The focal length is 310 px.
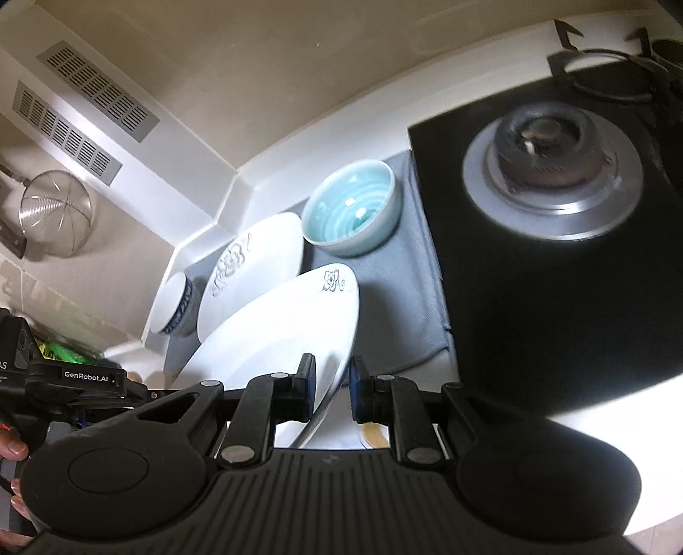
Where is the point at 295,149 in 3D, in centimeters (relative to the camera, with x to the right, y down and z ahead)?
(-7.2, -26.6, 56.7)

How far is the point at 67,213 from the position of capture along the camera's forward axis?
1.280ft

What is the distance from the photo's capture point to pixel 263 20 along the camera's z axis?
1.176 feet

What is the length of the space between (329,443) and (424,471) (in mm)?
228

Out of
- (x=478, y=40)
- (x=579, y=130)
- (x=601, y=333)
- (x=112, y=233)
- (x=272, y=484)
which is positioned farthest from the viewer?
(x=112, y=233)

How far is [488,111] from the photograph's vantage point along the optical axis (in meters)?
0.343

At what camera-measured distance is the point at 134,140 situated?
1.430ft

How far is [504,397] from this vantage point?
195 millimetres

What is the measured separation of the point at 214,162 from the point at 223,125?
0.083 meters

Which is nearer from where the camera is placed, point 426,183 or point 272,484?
point 272,484

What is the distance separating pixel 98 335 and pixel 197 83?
560 millimetres

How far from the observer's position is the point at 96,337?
562mm

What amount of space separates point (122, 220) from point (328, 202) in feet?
1.467

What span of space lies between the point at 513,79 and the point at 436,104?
13.7 centimetres

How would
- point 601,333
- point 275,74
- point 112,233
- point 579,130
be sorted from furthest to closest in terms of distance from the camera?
point 112,233 → point 275,74 → point 579,130 → point 601,333

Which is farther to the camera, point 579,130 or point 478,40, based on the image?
point 478,40

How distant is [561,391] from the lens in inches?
6.68

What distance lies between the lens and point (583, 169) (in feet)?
0.656

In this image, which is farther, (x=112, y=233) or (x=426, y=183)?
(x=112, y=233)

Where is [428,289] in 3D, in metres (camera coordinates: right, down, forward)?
(0.085, 0.002, 0.273)

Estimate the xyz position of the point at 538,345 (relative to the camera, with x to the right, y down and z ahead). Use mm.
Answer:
(153, 43, 196)

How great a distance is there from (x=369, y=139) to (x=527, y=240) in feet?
1.093

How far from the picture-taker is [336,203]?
1.275 ft
